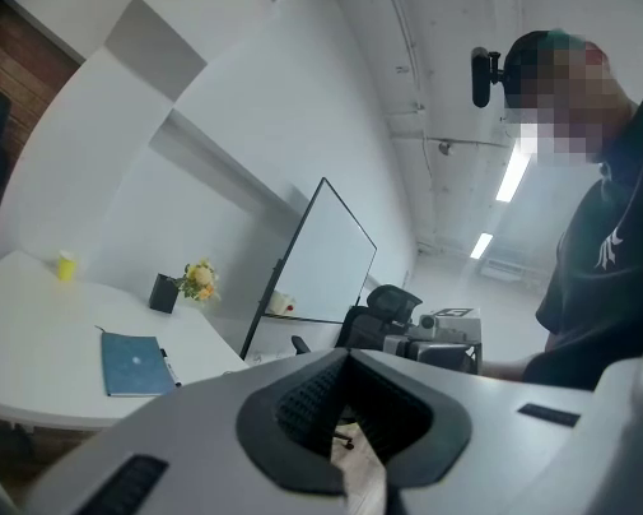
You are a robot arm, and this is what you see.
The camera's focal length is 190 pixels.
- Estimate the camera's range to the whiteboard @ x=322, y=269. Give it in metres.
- around 1.381 metres
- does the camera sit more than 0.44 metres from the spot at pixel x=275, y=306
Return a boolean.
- true
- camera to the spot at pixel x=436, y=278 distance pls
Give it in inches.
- around 192.8 inches
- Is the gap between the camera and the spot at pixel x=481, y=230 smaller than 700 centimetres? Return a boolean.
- true
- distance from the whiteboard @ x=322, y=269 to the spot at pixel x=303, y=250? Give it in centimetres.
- around 27.3 centimetres
